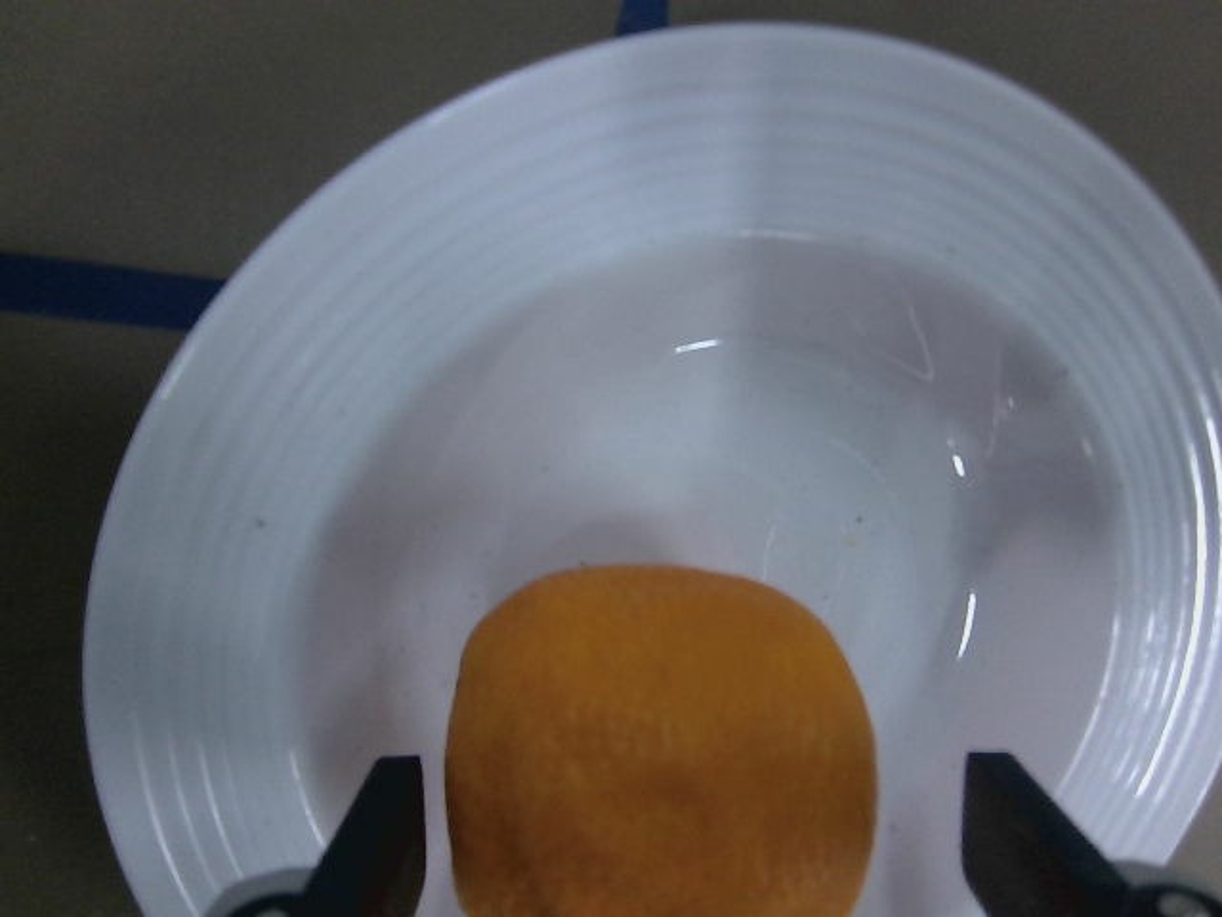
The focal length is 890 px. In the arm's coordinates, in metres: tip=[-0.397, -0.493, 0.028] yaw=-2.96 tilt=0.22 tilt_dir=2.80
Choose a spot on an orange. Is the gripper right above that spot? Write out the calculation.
Orange: pixel (659, 753)
Going straight down, the gripper lands at: (684, 779)
Offset right in the picture ≈ -0.010 m
Offset up in the picture ≈ 0.020 m
Picture right, in the arm's axes = (cos(yaw), sin(yaw)) = (cos(-2.96), sin(-2.96)) = (-0.984, -0.181)
Picture up, in the arm's axes = (-sin(yaw), cos(yaw)) = (0.181, -0.984)
Move = offset right · picture right + offset up · picture up = -0.010 · (-0.984, -0.181) + 0.020 · (0.181, -0.984) = (0.013, -0.018) m
Target = tip + move = (-0.397, -0.493) + (0.013, -0.018) = (-0.384, -0.511) m
Distance to move = √(0.013² + (-0.018)²) = 0.022 m
Lined up (within 0.02 m)? 0.022 ≥ 0.02, so no
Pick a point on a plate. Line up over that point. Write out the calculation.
Plate: pixel (812, 316)
Going straight down, the gripper lands at: (684, 779)
Offset right in the picture ≈ 0.028 m
Offset up in the picture ≈ 0.081 m
Picture right, in the arm's axes = (cos(yaw), sin(yaw)) = (cos(-2.96), sin(-2.96)) = (-0.984, -0.181)
Picture up, in the arm's axes = (-sin(yaw), cos(yaw)) = (0.181, -0.984)
Move = offset right · picture right + offset up · picture up = 0.028 · (-0.984, -0.181) + 0.081 · (0.181, -0.984) = (-0.013, -0.085) m
Target = tip + move = (-0.397, -0.493) + (-0.013, -0.085) = (-0.410, -0.578) m
Distance to move = √((-0.013)² + (-0.085)²) = 0.086 m
Lined up before the move (within 0.02 m)? 0.086 ≥ 0.02, so no
